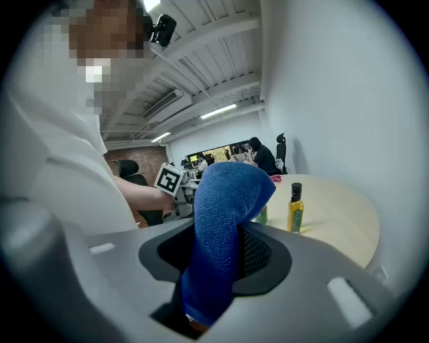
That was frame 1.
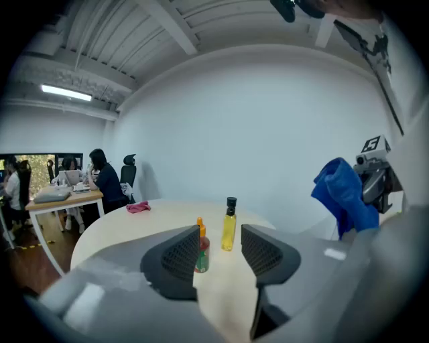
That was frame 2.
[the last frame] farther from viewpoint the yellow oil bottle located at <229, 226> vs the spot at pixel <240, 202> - the spot at pixel <240, 202>
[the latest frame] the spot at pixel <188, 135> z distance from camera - 1.09 metres
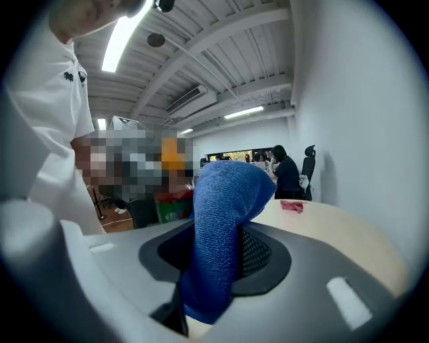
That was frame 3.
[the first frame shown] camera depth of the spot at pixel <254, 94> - 3.00 metres
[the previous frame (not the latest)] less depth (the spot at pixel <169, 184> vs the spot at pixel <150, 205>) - the spot at pixel <150, 205>
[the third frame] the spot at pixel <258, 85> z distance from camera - 1.90 metres
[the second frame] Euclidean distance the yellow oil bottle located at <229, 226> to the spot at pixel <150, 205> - 0.64 metres
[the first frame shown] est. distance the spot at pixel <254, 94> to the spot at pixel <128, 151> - 5.64 metres
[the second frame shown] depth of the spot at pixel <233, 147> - 0.93 metres
